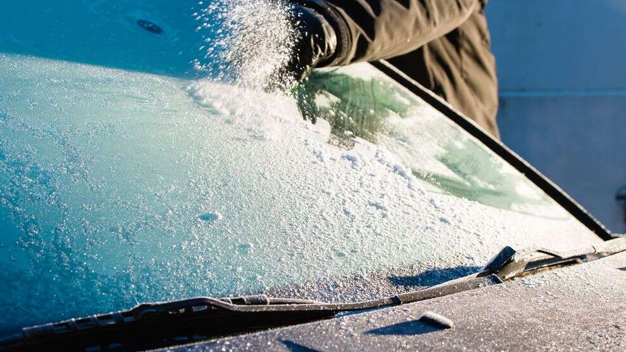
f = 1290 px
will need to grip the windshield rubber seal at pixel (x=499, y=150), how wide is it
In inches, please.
about 0.9 in
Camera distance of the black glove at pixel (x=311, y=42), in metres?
about 2.339 m
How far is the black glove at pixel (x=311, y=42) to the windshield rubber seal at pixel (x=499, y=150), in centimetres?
about 46.0 cm
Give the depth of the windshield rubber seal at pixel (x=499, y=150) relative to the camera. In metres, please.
about 2.519 m
